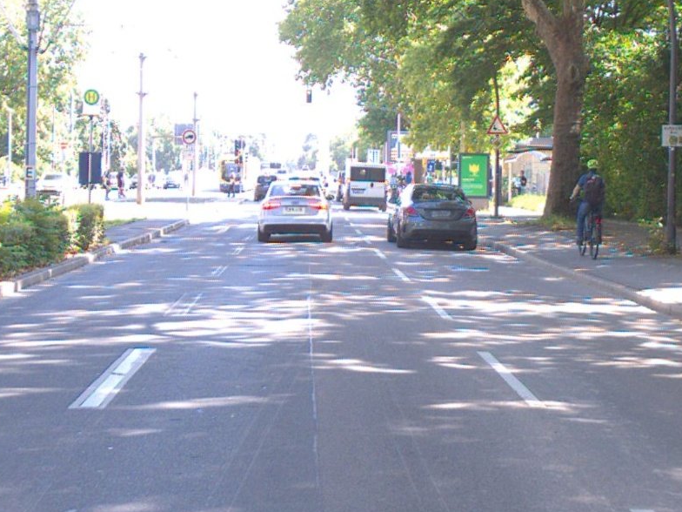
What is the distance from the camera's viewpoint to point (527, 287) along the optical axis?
21269 mm

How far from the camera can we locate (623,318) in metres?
17.1

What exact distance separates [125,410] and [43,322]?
20.7 ft

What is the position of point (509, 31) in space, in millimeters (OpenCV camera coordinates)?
(6554, -8290, 54281)

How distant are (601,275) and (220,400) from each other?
14.1 meters

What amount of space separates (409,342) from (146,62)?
57.9 metres

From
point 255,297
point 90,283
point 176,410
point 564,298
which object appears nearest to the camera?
point 176,410

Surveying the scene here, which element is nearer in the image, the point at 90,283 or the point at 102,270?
the point at 90,283

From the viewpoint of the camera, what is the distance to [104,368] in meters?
11.5

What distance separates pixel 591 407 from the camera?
393 inches

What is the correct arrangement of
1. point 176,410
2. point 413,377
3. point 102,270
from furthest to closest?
point 102,270 → point 413,377 → point 176,410

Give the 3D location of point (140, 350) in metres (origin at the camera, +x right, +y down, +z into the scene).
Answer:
(-1.80, 0.80, 12.66)

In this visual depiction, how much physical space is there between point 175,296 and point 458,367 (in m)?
7.52

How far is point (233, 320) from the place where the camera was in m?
15.4

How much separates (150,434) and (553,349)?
581 centimetres

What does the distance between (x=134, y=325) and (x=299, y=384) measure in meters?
4.88

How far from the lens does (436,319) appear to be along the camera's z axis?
51.8ft

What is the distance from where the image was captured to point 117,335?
13885mm

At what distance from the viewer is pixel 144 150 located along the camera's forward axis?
69.5 meters

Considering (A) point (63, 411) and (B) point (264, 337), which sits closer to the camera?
(A) point (63, 411)

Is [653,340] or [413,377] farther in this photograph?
[653,340]

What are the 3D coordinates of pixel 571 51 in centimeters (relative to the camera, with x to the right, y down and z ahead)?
(662, -557, 4012)

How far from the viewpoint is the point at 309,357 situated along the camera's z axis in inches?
476
